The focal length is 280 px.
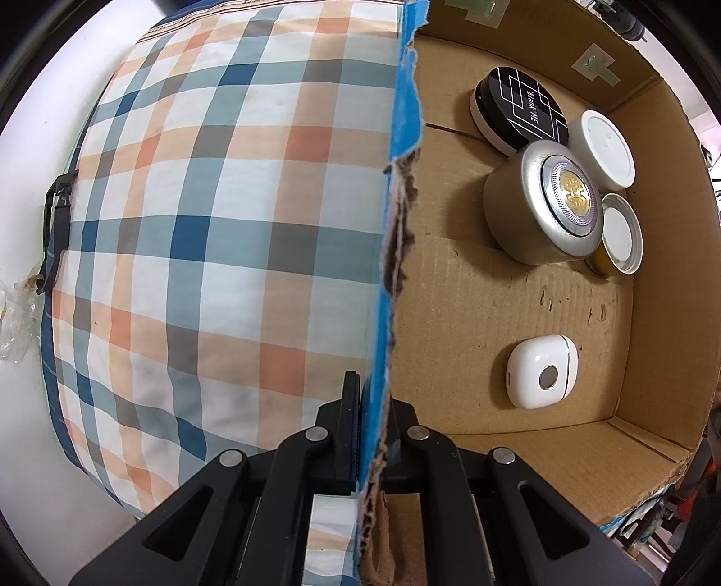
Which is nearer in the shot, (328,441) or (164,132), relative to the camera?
(328,441)

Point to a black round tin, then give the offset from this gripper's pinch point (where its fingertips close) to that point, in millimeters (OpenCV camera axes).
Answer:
(518, 108), offset (105, -167, -3)

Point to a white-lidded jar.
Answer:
(604, 148)

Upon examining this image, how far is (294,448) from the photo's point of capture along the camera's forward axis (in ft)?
0.229

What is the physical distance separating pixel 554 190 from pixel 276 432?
0.725 ft

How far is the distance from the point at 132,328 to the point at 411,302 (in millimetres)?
214

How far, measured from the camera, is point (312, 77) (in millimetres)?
160

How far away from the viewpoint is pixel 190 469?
165 mm

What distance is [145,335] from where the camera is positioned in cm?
16.5

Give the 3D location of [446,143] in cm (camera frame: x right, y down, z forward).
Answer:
(5.8, -11.2, 16.0)

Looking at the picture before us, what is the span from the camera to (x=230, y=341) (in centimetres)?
16.6

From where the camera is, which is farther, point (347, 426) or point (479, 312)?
point (479, 312)

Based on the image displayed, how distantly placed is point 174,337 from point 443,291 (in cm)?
18.7

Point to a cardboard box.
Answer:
(658, 279)

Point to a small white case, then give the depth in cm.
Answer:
[540,372], 13.7 cm

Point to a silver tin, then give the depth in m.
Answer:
[540, 207], 0.110 m

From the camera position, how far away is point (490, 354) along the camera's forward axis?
0.162m

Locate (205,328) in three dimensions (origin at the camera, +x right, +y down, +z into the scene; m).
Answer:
(-0.106, 0.015, 0.166)

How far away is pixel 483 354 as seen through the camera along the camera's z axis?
162mm

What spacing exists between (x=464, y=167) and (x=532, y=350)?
12.6cm

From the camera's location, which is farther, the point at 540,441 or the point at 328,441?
the point at 540,441

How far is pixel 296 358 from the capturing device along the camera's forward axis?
16.8cm

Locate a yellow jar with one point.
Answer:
[622,243]
